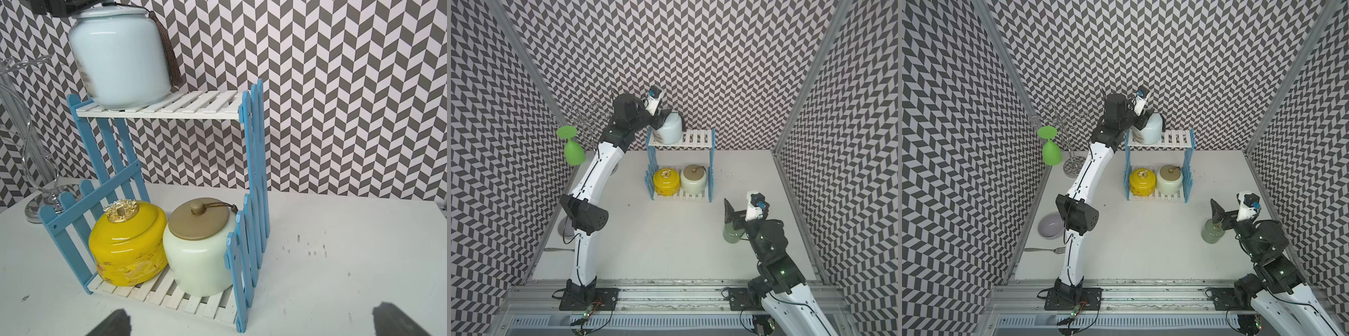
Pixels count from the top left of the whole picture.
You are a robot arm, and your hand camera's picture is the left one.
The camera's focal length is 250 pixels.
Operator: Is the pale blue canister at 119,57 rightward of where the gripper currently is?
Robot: No.
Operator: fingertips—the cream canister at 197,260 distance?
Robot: 0.280 metres.
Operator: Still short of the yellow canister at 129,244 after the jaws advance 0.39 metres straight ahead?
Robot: No.
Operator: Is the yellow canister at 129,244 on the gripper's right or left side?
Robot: Left, as far as I can tell.
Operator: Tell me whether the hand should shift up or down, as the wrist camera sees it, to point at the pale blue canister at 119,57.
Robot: Needs to go up.
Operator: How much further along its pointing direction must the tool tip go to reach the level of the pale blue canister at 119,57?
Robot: Something like 0.288 metres.
